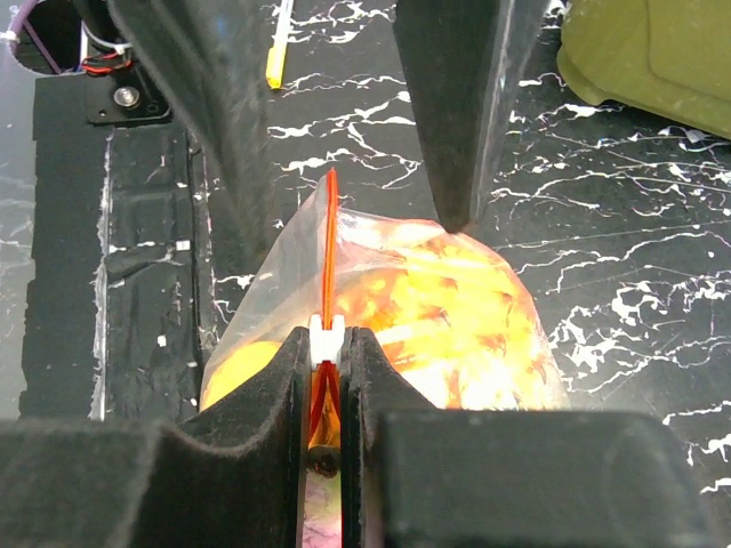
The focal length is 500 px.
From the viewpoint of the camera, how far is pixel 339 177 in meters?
0.41

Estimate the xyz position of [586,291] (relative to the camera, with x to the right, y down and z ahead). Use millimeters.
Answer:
(177, 14, 397)

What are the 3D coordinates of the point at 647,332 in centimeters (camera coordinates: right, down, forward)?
(22.2, 4.6, 39.0)

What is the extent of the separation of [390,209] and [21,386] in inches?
11.68

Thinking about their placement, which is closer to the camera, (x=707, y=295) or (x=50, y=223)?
(x=50, y=223)

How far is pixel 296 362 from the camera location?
0.11 meters

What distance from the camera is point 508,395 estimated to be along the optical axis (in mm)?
166

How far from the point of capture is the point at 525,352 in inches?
6.86

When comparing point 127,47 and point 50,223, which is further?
point 127,47

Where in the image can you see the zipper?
(328, 244)

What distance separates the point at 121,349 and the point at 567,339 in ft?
1.08

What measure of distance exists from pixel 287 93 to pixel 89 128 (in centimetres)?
16.7

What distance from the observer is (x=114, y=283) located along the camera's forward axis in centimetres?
36.3

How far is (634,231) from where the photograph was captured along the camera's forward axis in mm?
421

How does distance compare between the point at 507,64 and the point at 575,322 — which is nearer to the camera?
the point at 507,64

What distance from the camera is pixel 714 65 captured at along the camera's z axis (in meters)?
0.37

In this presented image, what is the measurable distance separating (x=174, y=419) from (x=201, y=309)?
7.9 cm

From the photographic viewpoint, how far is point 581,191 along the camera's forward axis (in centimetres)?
43.0
